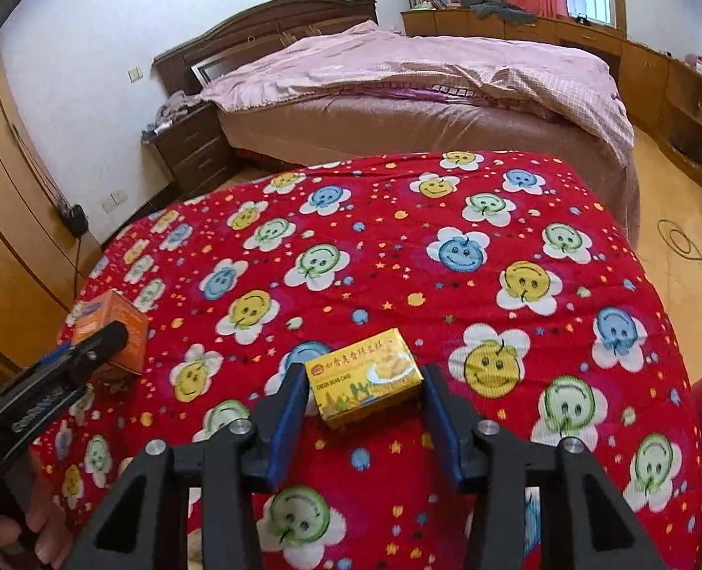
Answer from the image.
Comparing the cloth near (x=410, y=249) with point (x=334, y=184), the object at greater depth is point (x=334, y=184).
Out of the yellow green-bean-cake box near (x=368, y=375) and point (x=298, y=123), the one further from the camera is point (x=298, y=123).
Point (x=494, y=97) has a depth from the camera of 56 cm.
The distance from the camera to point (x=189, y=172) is 147 cm.
